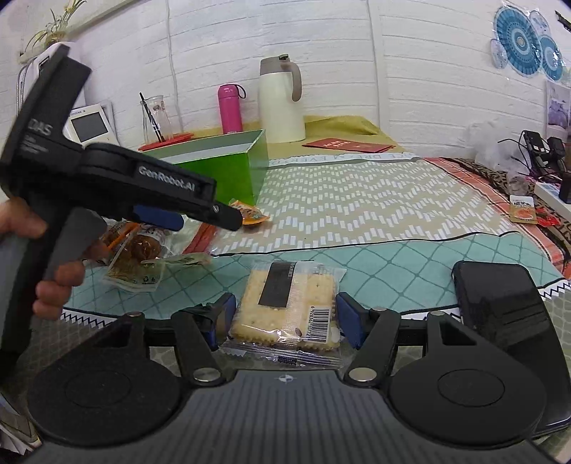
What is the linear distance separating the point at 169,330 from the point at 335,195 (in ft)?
0.91

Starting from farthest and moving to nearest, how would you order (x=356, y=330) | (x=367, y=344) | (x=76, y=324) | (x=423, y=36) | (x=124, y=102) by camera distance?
(x=124, y=102) → (x=423, y=36) → (x=76, y=324) → (x=356, y=330) → (x=367, y=344)

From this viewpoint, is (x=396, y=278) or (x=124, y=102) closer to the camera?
(x=396, y=278)

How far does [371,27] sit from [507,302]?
85.7cm

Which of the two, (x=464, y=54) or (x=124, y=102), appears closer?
(x=464, y=54)

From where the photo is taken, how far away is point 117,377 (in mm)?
47

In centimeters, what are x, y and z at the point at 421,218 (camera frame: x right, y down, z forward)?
(13.7, -1.4, 24.7)

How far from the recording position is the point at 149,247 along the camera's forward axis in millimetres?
225

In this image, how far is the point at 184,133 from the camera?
2.678 feet

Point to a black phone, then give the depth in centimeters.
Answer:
(499,303), 13.0 centimeters

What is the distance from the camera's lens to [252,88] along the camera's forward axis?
0.75m

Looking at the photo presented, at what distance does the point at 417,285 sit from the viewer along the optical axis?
0.17 meters

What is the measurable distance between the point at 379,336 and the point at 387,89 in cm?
85.9

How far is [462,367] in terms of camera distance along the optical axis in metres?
0.05

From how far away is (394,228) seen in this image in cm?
23.9

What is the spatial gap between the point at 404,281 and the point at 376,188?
0.19 m

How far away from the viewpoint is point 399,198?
0.30m

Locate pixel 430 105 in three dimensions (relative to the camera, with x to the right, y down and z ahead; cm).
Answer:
(48.0, -42.4, 72.6)

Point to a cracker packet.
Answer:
[286, 307]
